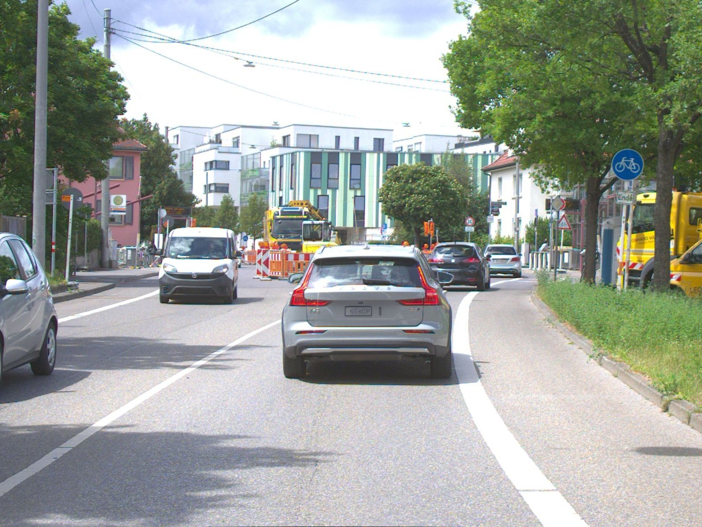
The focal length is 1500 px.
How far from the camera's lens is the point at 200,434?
39.1ft

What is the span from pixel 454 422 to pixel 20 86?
44158mm

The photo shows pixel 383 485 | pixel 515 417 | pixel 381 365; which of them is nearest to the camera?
pixel 383 485

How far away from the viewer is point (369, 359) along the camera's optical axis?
1550 centimetres

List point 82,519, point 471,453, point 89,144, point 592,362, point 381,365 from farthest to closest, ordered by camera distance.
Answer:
point 89,144 > point 592,362 > point 381,365 > point 471,453 > point 82,519

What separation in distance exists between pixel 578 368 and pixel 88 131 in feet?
125

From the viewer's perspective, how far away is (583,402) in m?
14.4

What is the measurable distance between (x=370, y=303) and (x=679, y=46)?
13619 mm

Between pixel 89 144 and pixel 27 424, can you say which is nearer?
pixel 27 424

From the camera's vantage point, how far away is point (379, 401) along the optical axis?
47.5 ft

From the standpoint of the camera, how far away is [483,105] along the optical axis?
45.1 metres

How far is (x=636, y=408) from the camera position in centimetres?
1398

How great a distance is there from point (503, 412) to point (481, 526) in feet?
18.2

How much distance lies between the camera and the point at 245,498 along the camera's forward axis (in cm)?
888

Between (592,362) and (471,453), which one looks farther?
(592,362)

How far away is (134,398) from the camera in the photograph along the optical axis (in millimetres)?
14433

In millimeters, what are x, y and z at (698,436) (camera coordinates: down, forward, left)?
(1364, 12032, -2767)

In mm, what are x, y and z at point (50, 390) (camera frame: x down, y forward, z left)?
(1283, 15308, 3073)

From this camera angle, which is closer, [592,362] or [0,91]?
[592,362]

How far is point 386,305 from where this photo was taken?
15432 millimetres

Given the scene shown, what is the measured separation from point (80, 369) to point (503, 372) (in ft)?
16.3

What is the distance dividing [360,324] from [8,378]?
3.57 meters

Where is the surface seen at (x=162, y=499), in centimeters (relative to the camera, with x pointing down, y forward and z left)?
(137, 880, 111)
